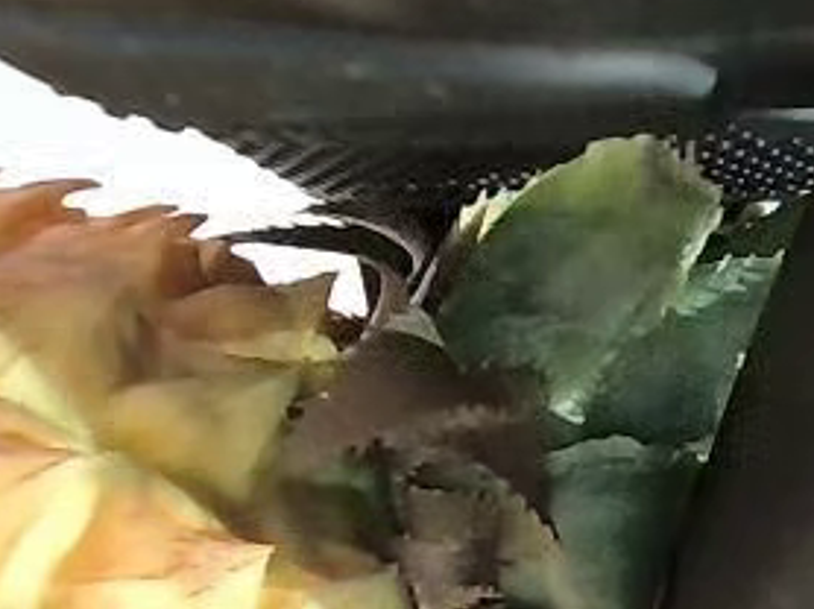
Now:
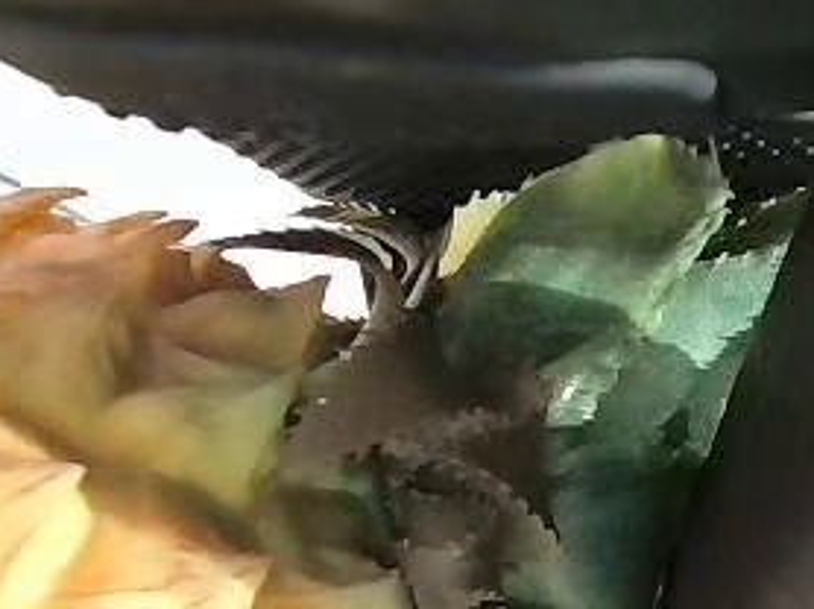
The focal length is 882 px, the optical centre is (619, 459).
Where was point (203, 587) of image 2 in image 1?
moved
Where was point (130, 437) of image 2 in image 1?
moved
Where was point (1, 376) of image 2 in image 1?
moved
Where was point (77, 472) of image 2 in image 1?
moved
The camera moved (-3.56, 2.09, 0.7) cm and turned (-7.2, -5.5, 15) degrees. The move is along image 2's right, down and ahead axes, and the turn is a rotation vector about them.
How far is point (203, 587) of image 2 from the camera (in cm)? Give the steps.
In image 1: it moved, so can't triangulate
Estimated depth ≈ 8.0 cm
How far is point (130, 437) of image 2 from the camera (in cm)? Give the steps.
In image 1: it moved, so can't triangulate
Estimated depth ≈ 8.2 cm
